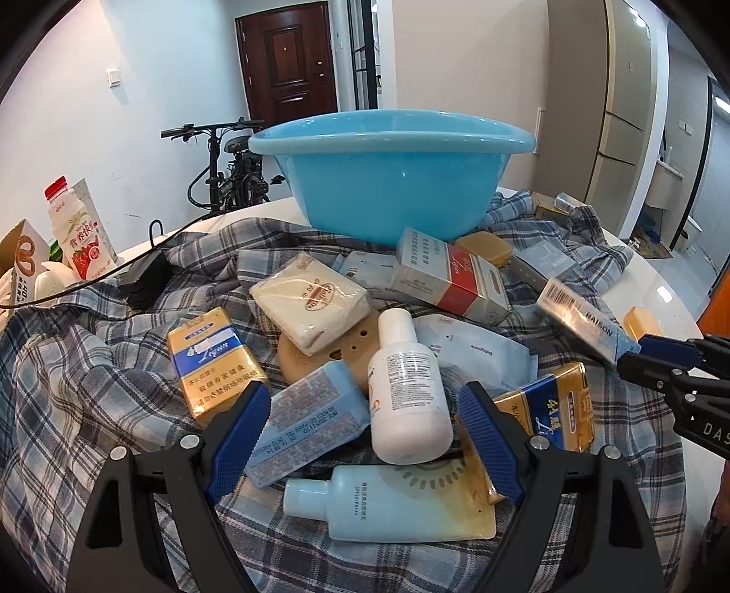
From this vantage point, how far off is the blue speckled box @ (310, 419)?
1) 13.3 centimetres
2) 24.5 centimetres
1
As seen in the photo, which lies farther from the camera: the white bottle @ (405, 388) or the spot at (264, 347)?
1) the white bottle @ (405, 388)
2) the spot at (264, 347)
2
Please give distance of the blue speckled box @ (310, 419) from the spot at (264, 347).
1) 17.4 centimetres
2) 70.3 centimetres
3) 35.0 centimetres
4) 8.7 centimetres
4
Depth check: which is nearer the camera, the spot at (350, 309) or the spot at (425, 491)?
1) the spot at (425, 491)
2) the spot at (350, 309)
1
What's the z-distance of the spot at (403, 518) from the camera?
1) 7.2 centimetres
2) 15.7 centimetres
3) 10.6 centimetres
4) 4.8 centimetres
3
